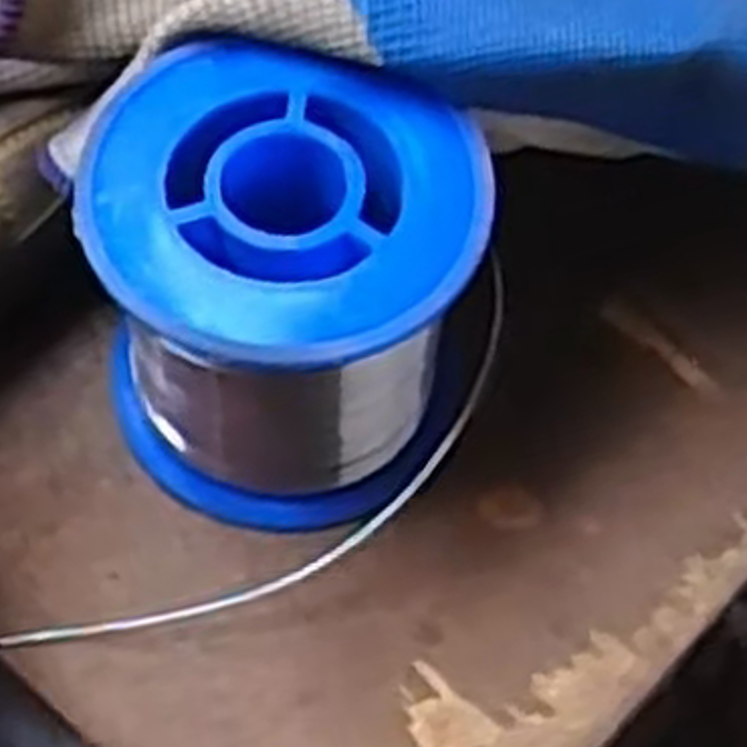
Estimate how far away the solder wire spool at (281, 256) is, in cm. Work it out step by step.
Endpoints: (281, 48), (281, 531)
Real span ≈ 8.3 cm
Span in pixels = 531 − 48 = 483 px
Focal length ≈ 1510 px
Depth = focal length × real span / span in pixels = 1510 × 8.3 / 483 = 25.9 cm
